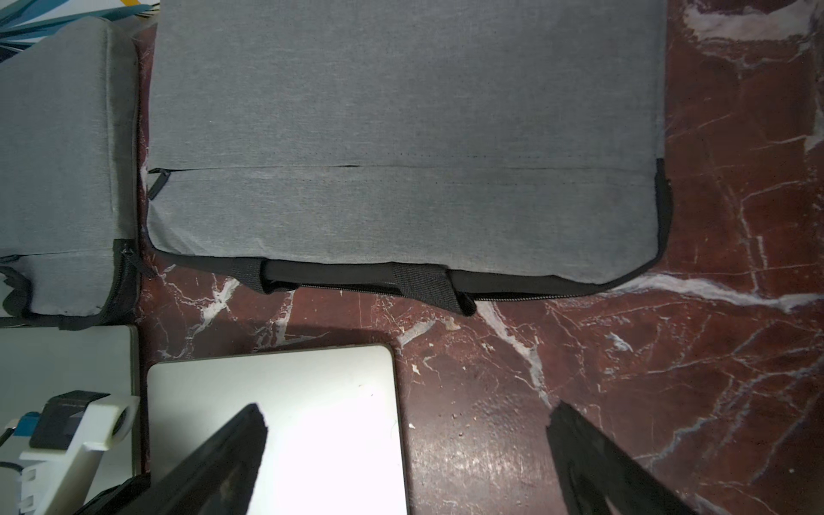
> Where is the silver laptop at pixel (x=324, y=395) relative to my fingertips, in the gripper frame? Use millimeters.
66 left, 110 down and 97 forward
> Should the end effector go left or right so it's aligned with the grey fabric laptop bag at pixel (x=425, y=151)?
right
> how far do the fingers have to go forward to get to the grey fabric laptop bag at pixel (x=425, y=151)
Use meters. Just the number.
0.138
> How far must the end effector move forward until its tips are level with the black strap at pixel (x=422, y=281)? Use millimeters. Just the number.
93
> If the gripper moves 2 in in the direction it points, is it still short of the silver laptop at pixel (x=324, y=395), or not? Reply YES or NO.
YES.
